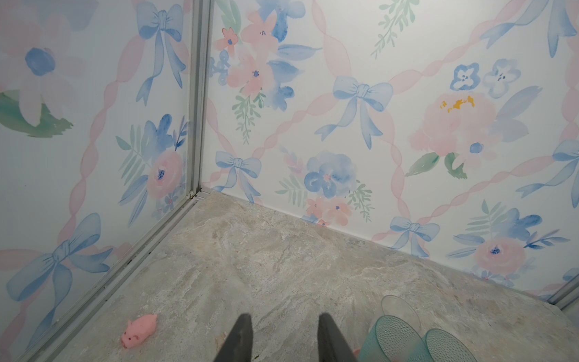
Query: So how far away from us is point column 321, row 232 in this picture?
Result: Roughly 0.687 m from the viewpoint.
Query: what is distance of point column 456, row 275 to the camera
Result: About 0.690 m.
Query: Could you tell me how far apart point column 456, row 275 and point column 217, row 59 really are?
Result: Roughly 0.887 m.
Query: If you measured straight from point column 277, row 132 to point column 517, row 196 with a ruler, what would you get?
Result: Estimated: 0.672 m.
